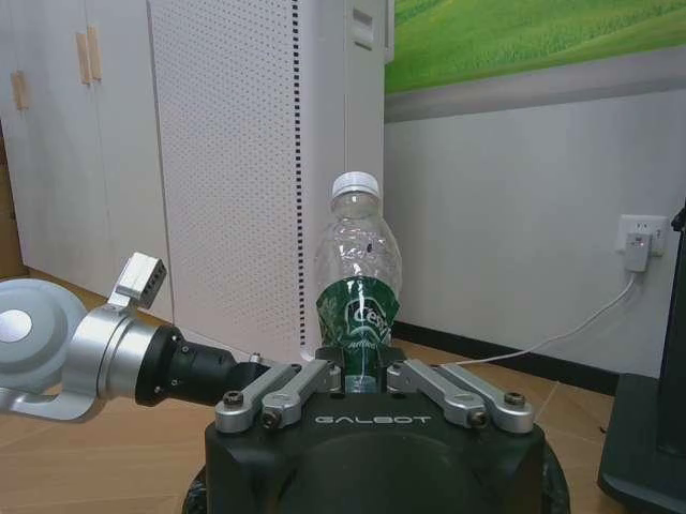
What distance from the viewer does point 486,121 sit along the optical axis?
110.3cm

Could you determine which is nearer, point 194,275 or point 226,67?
point 226,67

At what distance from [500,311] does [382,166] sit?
0.517 metres

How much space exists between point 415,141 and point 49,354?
1109mm

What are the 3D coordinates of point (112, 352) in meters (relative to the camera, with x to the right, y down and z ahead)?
(-0.174, 0.071, 0.321)

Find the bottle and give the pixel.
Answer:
(360, 281)

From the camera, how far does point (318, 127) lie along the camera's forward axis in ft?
2.732

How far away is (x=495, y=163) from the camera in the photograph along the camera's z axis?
1.105 m

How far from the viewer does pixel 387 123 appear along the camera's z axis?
4.232ft

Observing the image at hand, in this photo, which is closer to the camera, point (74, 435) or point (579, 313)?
point (74, 435)

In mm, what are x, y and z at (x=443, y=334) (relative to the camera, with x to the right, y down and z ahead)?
(317, 222, 1268)

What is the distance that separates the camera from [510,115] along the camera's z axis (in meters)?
1.061

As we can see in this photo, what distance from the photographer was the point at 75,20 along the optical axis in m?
1.422

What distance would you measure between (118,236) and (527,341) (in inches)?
53.62

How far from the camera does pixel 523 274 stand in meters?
1.101

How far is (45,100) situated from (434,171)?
160.3 centimetres

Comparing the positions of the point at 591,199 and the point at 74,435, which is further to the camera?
the point at 591,199

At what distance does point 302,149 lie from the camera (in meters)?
0.831
